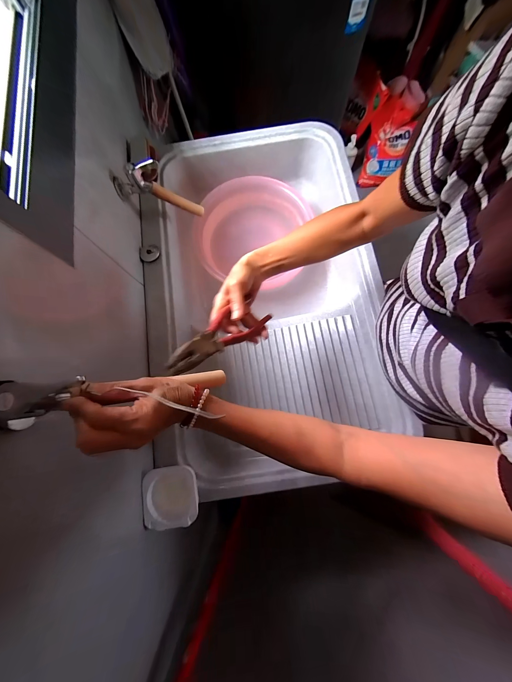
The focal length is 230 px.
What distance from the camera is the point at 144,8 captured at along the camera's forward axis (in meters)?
0.636

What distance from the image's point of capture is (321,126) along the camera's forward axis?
63.1cm

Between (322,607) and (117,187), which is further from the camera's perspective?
(322,607)

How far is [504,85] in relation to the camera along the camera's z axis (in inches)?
5.32

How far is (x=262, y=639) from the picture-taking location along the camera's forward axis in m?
0.473

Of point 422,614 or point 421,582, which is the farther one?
point 421,582

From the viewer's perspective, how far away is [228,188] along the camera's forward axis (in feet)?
2.287

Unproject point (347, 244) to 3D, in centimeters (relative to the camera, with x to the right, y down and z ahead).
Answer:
(14.8, -15.7, 37.0)

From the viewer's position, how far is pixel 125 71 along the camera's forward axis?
63.7 cm

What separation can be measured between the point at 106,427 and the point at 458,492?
301 millimetres

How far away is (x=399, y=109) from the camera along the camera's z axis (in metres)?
1.285

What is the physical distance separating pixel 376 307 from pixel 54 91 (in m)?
0.913

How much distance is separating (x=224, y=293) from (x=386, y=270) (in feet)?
2.118

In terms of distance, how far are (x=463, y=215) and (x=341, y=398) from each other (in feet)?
1.359

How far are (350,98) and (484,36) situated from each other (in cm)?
58.9

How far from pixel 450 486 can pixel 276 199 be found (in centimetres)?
78.4

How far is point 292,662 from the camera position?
43.8cm

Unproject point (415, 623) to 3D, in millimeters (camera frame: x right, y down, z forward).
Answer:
(374, 663, 536)

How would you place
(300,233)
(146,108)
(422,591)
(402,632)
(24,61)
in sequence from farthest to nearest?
(146,108)
(422,591)
(402,632)
(24,61)
(300,233)

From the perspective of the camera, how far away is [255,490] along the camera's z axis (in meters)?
0.454

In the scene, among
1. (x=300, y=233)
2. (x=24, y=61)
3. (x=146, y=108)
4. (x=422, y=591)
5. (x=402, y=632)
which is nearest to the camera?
(x=300, y=233)

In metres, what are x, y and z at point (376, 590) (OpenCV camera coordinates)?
(0.315, 0.654, 0.598)

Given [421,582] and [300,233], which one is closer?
[300,233]
